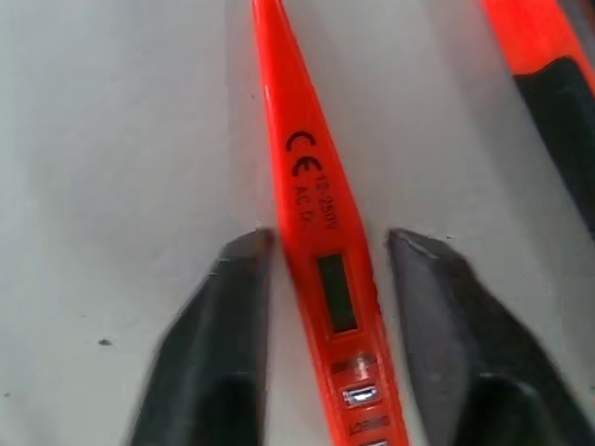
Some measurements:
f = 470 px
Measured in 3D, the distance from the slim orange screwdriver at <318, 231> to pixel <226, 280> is 2.4 centimeters.
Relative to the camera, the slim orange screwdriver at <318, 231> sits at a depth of 9.9 centimeters.
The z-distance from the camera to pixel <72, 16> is 9.3 centimeters.
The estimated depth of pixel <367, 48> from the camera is 9.7 centimeters.
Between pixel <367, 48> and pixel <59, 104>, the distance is 6.5 centimeters.
